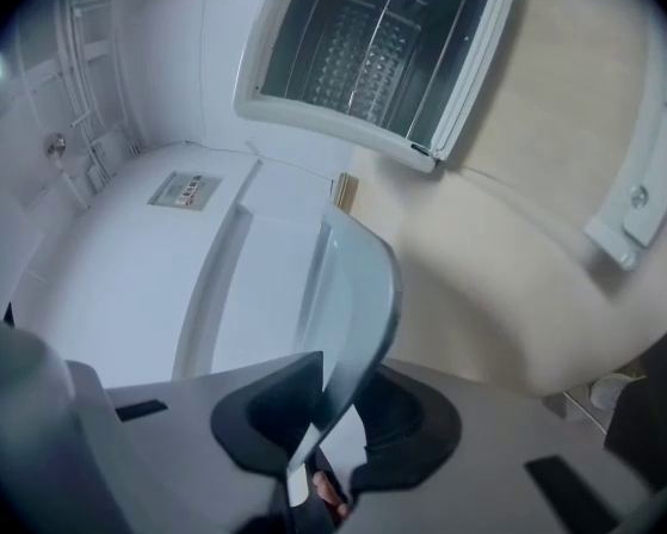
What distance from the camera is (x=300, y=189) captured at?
166.9cm

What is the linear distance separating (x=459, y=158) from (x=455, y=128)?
0.137 feet

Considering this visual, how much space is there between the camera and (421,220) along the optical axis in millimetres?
254

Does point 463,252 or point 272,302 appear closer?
point 463,252

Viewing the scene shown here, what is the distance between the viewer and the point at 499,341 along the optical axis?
0.118 m

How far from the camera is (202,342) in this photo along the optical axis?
93.7 centimetres

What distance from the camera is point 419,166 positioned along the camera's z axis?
0.194 meters

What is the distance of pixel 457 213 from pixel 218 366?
1.288 meters

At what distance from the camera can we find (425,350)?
0.205 meters

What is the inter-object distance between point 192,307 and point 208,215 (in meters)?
0.686

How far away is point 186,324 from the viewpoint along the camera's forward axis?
0.865 m

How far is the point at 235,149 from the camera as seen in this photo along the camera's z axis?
1.584m

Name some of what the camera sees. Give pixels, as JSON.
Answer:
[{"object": "wire rack", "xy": [356, 44]}]

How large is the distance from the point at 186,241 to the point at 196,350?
71.5 cm

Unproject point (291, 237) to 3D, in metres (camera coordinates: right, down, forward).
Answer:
(-0.351, -0.250, 1.484)

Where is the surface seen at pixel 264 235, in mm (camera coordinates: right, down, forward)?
(-566, -254, 1417)

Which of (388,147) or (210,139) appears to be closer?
(388,147)
